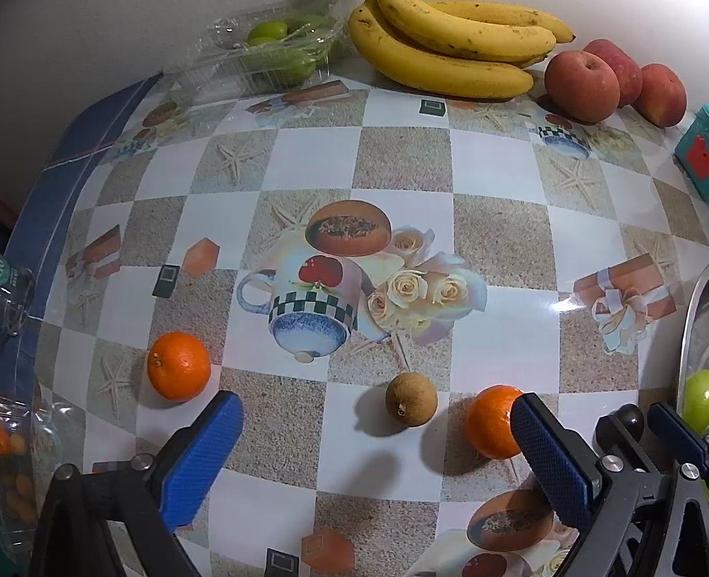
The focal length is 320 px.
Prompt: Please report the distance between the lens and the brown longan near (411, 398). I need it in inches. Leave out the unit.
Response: 5.5

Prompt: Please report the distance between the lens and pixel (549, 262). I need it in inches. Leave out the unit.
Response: 6.8

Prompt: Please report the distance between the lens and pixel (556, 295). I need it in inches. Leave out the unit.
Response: 6.5

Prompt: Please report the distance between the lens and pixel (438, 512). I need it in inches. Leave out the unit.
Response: 5.3

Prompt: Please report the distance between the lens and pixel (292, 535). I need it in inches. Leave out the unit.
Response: 5.5

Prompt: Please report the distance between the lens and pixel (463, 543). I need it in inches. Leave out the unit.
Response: 5.0

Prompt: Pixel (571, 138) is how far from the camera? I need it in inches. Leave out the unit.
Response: 8.1

